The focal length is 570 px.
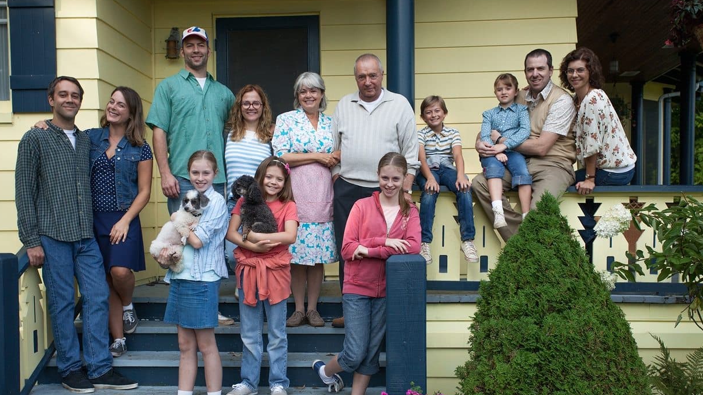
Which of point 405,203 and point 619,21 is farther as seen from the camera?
point 619,21

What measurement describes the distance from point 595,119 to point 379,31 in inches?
104

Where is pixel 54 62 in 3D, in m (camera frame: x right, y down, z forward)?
(-2.54, -1.15, 4.81)

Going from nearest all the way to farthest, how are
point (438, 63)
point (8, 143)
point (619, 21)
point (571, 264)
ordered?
point (571, 264)
point (8, 143)
point (438, 63)
point (619, 21)

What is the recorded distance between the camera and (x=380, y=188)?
3.89 metres

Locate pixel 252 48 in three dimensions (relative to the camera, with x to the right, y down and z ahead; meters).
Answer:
(-1.05, -1.59, 6.03)

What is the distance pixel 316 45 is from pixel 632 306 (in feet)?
12.6

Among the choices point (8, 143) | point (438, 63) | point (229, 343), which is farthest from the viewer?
point (438, 63)

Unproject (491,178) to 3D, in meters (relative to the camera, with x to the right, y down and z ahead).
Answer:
(1.01, -0.14, 4.10)

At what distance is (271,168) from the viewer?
3.56 metres

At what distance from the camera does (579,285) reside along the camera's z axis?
2771mm

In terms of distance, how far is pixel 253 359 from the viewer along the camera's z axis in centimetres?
355

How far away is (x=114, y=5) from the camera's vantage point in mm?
5198

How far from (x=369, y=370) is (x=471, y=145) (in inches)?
121

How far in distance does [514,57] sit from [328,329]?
11.2 ft

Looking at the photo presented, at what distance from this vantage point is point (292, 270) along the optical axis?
158 inches

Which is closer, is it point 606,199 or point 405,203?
point 405,203

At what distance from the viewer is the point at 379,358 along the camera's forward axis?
383 centimetres

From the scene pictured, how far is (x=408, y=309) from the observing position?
10.2 feet

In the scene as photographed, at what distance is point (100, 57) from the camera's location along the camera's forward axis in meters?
4.92

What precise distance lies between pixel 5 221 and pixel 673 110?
550 inches

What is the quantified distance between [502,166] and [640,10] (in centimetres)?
484

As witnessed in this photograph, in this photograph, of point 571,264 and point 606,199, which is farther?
point 606,199
